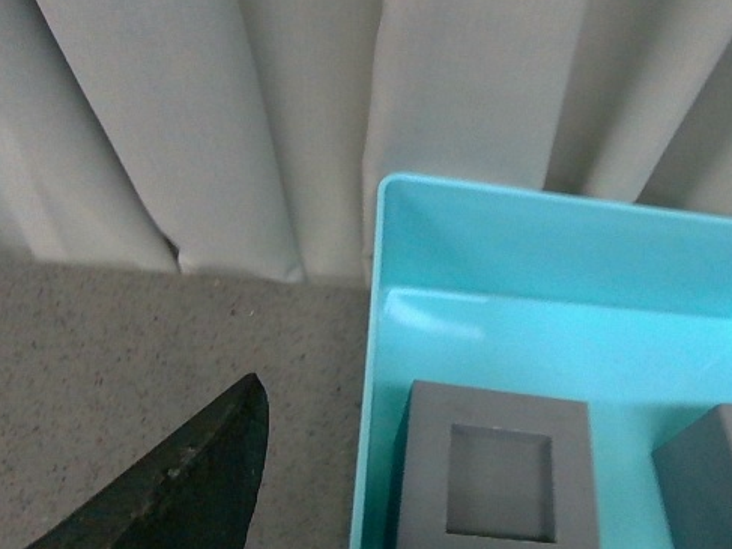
(1) sideways move needed to align with the blue box @ [654, 316]?
Solution: 143 mm right
(2) Am I, at my fingertips, closer than 400 mm to the square-recess cube @ [496, 524]? (yes/no)
Solution: Yes
(3) How far is the blue box @ [654, 316] beyond where the jaws currently end, along the gripper axis?
Solution: 304 mm
